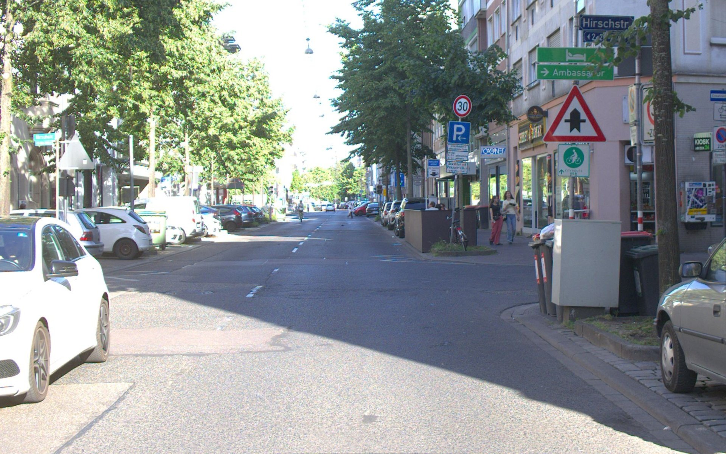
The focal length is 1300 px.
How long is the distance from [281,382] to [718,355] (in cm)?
383

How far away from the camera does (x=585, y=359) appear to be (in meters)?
12.7

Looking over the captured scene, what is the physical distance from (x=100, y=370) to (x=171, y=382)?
4.02ft

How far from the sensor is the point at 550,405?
10150 mm

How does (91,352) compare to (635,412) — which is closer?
(635,412)

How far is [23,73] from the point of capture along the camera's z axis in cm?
2899

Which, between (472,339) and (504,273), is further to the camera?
(504,273)

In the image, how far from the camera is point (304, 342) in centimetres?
1429

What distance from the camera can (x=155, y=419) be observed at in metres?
9.08

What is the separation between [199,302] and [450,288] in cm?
511

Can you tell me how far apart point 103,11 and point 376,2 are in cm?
3650

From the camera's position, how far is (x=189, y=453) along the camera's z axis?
801cm

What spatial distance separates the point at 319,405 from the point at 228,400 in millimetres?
724

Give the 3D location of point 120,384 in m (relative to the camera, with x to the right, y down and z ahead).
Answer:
(-2.03, 1.36, 10.96)

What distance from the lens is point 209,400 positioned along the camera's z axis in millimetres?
9920

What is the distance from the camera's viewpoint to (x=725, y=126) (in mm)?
31496

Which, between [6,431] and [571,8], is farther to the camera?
[571,8]

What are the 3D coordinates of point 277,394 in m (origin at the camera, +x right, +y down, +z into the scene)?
(-0.66, 1.36, 10.28)

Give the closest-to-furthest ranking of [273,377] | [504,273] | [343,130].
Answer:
[273,377] < [504,273] < [343,130]

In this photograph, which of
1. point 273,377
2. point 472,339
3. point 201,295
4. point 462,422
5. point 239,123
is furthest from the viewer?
point 239,123

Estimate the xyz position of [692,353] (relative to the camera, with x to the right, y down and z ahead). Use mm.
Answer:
(2487, 977, 9704)

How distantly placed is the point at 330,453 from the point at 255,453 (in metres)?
0.46

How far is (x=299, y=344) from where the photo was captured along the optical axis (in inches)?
552
